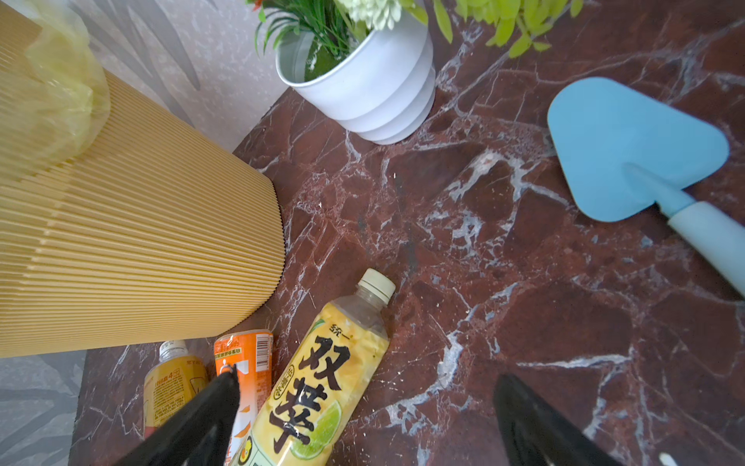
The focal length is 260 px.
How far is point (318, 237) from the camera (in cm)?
31.3
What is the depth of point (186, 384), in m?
0.31
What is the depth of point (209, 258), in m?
0.26
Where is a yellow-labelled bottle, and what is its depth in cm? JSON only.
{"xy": [304, 416], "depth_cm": 18.0}
